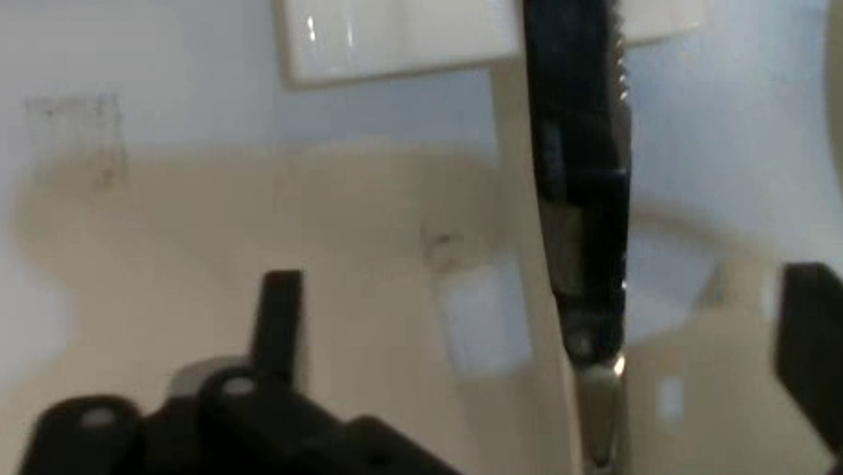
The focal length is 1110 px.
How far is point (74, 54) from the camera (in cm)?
22.0
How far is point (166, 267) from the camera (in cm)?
22.1
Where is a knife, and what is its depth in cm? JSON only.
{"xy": [578, 92], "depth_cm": 19.3}
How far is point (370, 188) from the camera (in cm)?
21.7
